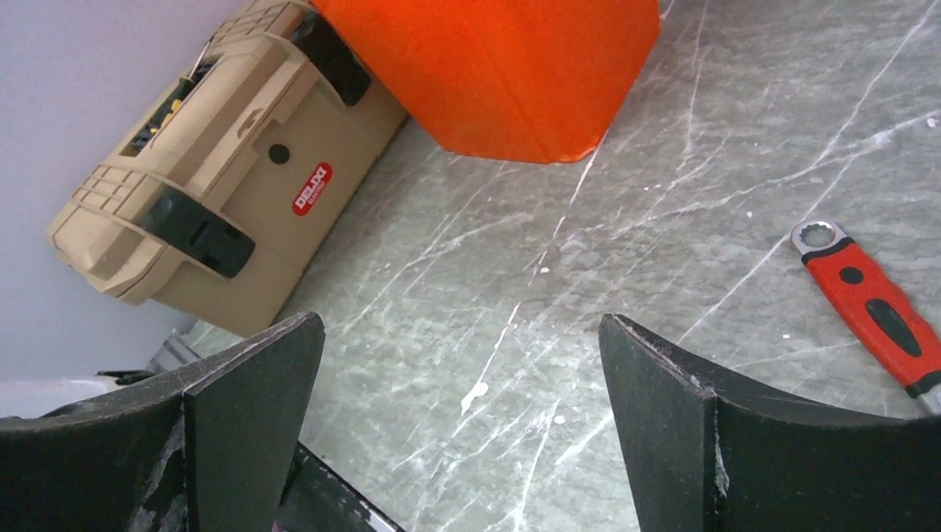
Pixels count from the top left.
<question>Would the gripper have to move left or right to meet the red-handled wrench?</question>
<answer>Right</answer>
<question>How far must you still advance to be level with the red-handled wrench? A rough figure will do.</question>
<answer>0.10 metres</answer>
